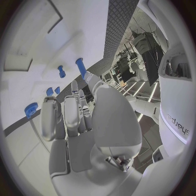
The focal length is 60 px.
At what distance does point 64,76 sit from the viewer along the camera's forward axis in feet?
0.345

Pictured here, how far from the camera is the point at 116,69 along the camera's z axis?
2479mm

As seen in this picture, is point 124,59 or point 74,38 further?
point 124,59

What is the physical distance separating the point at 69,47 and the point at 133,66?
2.600 m

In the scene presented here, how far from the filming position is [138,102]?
355 millimetres

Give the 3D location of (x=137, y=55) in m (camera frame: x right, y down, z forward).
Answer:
(1.785, -1.447, 1.683)

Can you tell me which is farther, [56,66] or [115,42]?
[115,42]

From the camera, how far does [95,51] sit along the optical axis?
14.5cm

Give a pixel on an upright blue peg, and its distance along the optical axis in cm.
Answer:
(80,67), 12.6 cm

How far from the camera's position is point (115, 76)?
2.701 meters

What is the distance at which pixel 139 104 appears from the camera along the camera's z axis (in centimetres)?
34.3

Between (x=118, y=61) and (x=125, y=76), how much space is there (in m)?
0.680

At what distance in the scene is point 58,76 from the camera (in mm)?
127

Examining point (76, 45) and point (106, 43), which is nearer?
point (76, 45)

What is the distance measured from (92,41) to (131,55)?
2.574 meters

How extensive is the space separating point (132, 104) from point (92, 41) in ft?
1.461

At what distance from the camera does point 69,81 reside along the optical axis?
0.713 feet

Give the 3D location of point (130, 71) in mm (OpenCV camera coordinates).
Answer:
(1567, -947, 2083)
